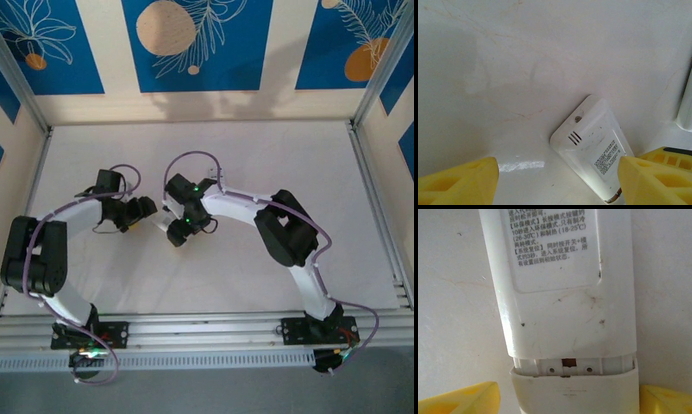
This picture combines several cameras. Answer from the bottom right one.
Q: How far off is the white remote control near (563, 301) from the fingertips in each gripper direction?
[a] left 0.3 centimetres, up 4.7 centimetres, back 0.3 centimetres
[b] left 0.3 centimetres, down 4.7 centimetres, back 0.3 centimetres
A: a
